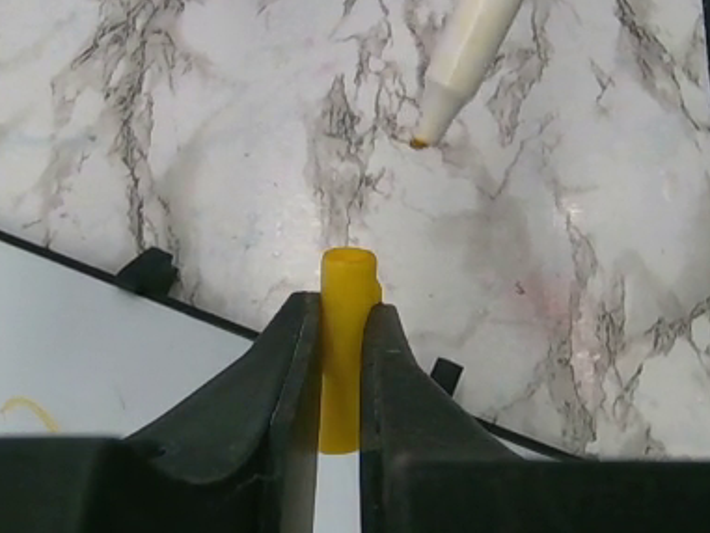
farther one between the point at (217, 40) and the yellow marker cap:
The point at (217, 40)
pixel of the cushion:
No cushion in this image
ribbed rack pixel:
No ribbed rack in view
